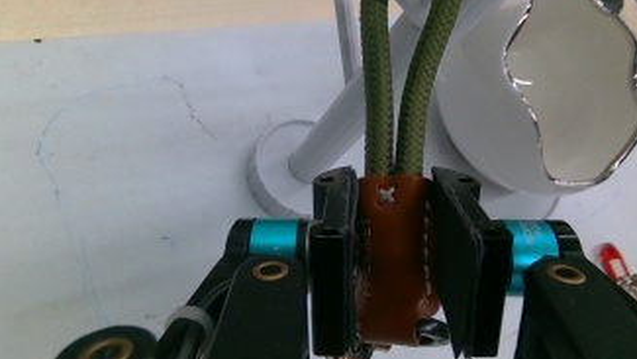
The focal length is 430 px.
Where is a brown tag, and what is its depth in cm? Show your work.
Position in the image: (398, 301)
Endpoints: (397, 177), (397, 344)
Span in the image = 344 - 177 = 167 px
Physical span ≈ 3.7 cm
Distance = focal length × physical span / span in the image = 430 × 3.7 / 167 = 9.5 cm
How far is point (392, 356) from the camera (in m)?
0.232
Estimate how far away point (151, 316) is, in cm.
18.9
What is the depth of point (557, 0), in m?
0.243
